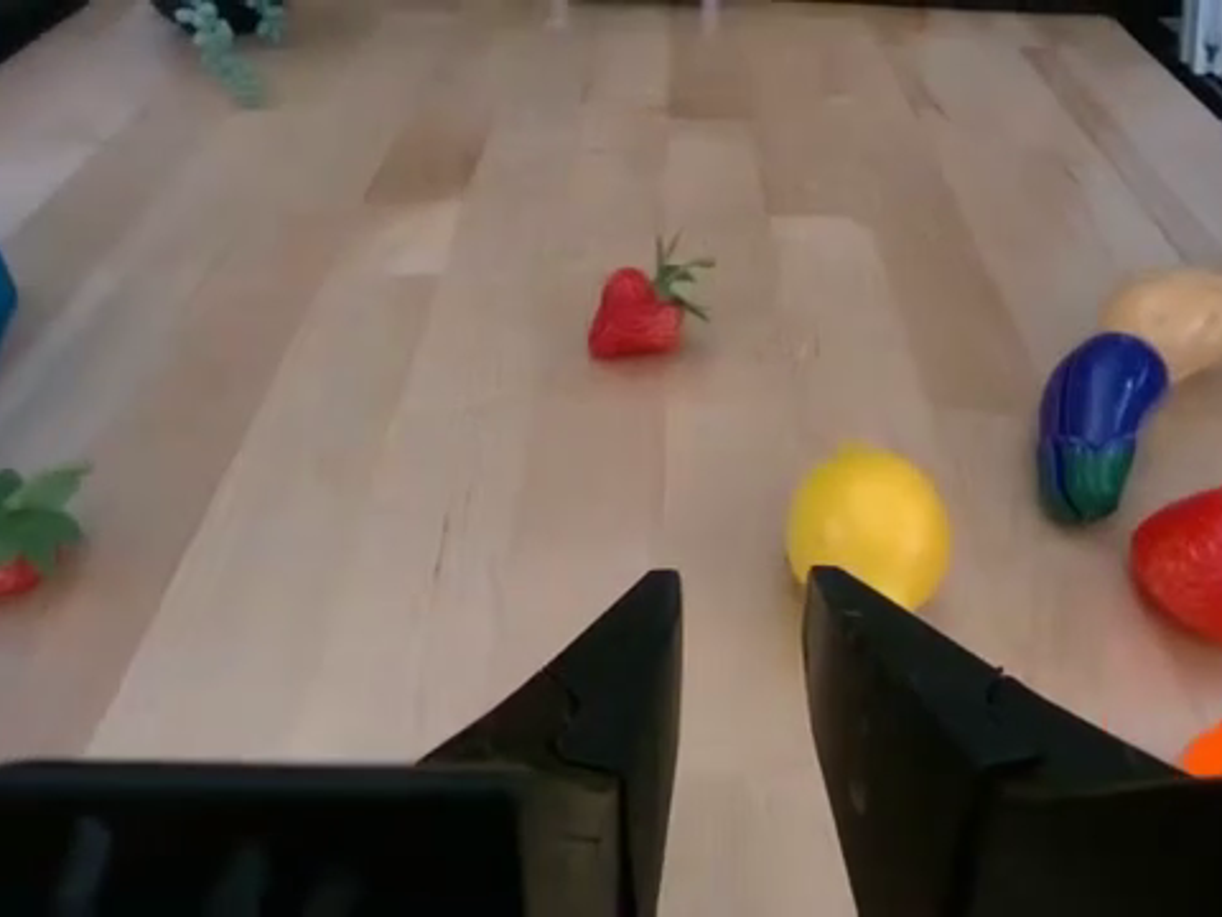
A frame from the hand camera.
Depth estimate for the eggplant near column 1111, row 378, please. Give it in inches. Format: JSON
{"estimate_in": 10.4}
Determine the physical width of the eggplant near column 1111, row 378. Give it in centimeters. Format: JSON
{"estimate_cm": 3.0}
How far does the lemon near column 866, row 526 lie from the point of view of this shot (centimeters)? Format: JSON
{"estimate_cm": 20.8}
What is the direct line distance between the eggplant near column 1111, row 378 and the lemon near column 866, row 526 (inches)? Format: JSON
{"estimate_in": 4.6}
